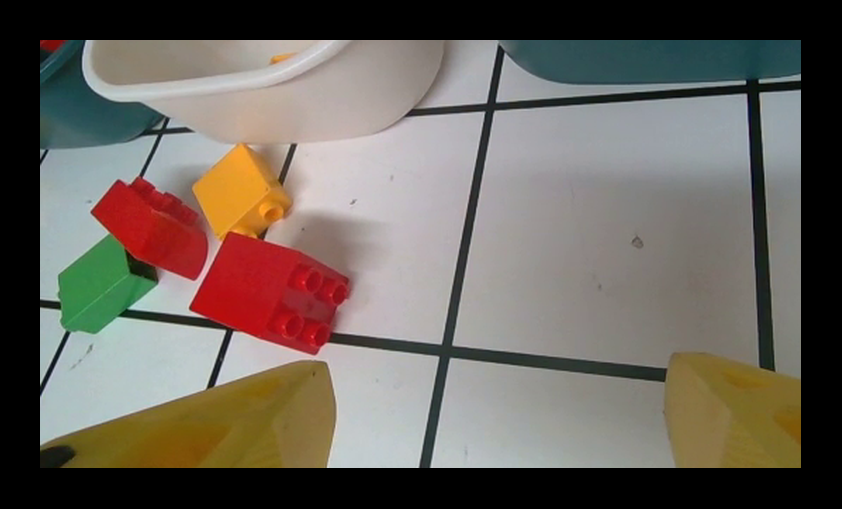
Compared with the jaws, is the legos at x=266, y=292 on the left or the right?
Left
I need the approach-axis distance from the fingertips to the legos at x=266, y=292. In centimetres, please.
8.6 centimeters
